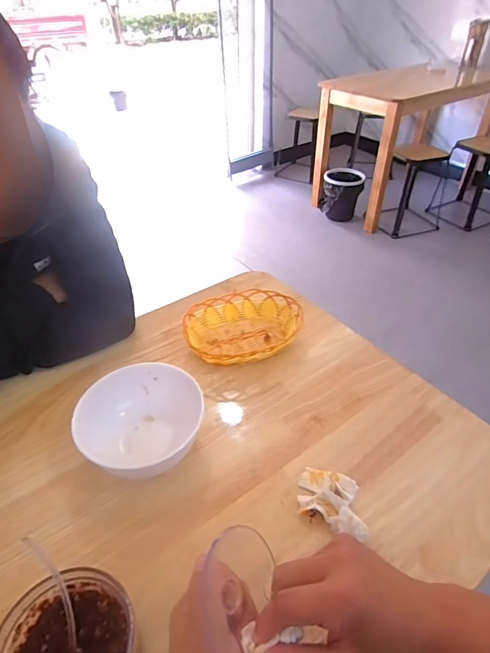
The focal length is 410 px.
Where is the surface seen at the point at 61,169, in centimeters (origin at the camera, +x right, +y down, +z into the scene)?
(-25.9, -22.2, 57.6)

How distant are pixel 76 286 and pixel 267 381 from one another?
32.5cm

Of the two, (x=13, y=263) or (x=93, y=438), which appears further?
(x=13, y=263)

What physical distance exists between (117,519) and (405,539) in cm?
31.6

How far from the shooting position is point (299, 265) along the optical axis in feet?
7.587

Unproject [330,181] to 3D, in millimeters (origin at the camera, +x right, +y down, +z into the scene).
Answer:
(574, -976, 2744)

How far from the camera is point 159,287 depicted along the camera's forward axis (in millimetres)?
2109

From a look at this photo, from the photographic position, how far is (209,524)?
0.448 m

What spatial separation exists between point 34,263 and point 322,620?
0.565 m

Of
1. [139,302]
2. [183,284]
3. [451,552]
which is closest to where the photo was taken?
[451,552]

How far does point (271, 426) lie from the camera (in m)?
0.539

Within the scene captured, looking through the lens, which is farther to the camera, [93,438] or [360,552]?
[93,438]

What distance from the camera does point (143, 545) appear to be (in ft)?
1.420

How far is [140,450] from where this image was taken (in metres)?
0.508

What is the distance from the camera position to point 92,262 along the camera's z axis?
0.633m

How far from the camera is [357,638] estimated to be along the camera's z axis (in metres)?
0.276

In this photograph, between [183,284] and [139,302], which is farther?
[183,284]

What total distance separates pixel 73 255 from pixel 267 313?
1.044 ft

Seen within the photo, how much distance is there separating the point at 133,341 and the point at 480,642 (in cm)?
55.7

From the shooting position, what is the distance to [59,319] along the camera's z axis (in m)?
0.615

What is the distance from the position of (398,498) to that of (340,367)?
207 millimetres

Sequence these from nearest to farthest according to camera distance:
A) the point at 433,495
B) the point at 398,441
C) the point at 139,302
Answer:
the point at 433,495 → the point at 398,441 → the point at 139,302

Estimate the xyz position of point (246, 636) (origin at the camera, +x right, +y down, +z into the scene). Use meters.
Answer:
(0.001, 0.228, 0.300)
